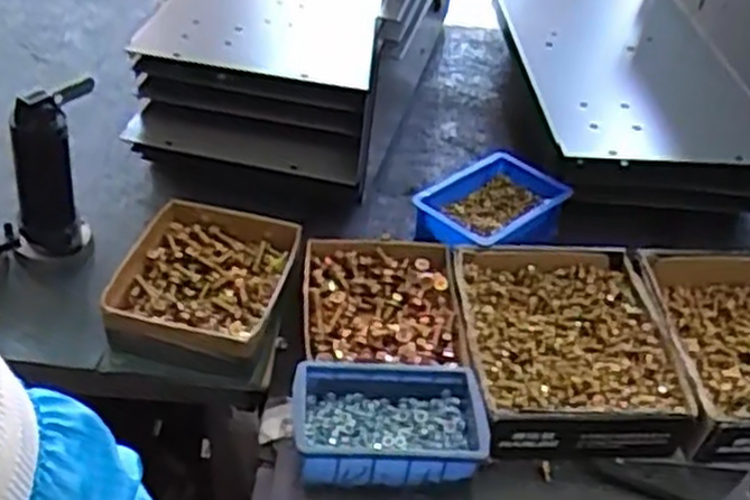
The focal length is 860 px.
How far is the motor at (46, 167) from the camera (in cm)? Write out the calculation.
Endpoints: (53, 90), (50, 259)
Physical size ≈ 16.0 cm
Size in pixels = √((53 - 50)² + (259 - 90)²) = 169 px
Distance = focal length · physical size / size in pixels = 860 · 16.0 / 169 = 81.4 cm
